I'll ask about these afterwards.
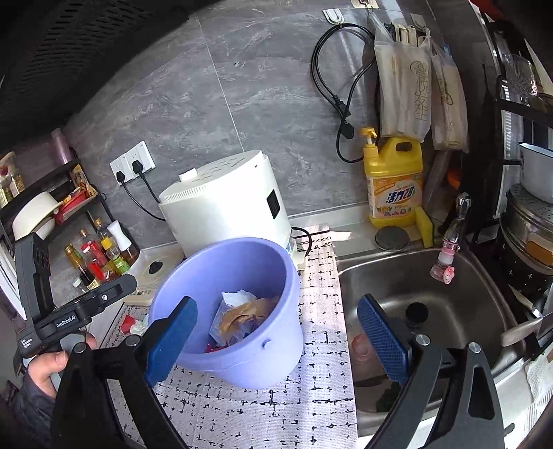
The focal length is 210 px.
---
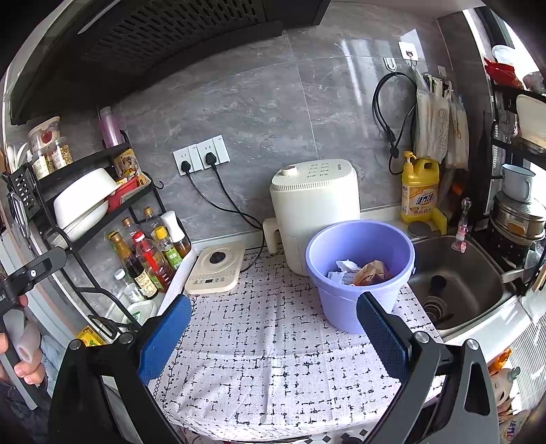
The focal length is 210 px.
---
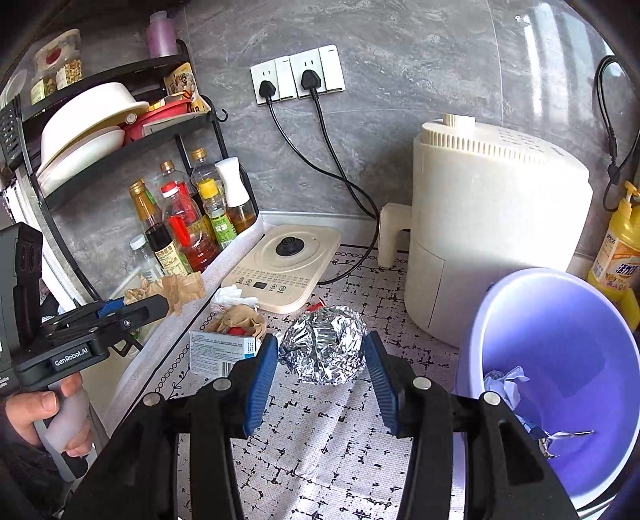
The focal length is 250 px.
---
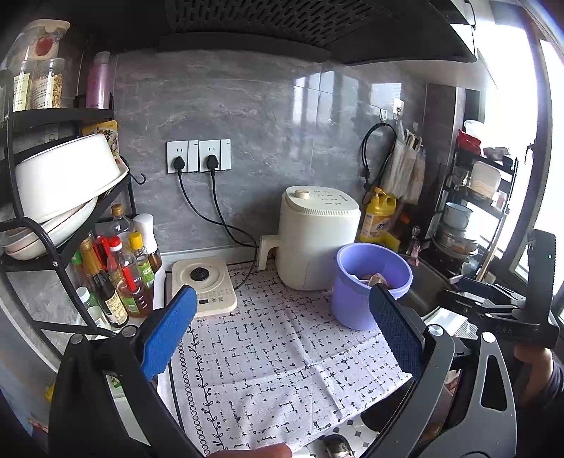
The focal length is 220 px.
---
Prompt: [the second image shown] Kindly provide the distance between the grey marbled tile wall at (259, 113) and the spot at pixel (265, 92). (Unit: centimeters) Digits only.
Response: 6.5

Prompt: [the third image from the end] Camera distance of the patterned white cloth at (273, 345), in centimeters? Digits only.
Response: 39.4

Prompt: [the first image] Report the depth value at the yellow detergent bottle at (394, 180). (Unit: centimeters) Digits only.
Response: 39.4

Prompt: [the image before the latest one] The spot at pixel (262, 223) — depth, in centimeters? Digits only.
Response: 56.8

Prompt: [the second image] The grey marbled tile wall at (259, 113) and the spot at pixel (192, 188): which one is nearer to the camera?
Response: grey marbled tile wall at (259, 113)

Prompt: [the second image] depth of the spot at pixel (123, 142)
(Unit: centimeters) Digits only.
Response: 50.8

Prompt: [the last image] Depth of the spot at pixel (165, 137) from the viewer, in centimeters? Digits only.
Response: 47.1

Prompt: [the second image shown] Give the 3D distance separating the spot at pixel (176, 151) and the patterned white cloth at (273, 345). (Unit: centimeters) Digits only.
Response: 61.0

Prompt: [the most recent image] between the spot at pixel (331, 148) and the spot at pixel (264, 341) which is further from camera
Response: spot at pixel (331, 148)

